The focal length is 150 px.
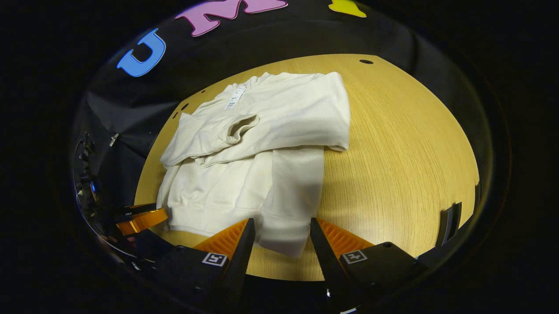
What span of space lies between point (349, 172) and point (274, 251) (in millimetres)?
146

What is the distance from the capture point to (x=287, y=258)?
0.426 ft

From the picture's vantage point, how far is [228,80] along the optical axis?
54.6 centimetres

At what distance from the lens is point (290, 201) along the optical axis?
6.06 inches

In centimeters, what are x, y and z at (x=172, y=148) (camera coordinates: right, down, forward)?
(-31.9, -3.2, 33.4)

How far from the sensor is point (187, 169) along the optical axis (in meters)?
0.281

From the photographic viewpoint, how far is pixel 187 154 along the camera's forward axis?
9.91 inches

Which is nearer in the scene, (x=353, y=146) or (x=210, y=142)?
(x=353, y=146)

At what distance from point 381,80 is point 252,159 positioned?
0.406 meters

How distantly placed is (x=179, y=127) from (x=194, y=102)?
25.8 centimetres

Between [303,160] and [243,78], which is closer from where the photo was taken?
[303,160]

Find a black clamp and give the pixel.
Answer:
(448, 219)

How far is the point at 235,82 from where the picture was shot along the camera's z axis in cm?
49.4

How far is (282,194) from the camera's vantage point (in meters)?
0.159

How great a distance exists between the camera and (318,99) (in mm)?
240

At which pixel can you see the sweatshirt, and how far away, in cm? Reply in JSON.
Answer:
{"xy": [260, 143], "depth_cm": 21.2}

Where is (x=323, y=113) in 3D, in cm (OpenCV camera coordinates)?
(7.0, -8.0, 20.8)

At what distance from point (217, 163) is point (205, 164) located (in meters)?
0.036

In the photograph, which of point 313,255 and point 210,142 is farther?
point 210,142
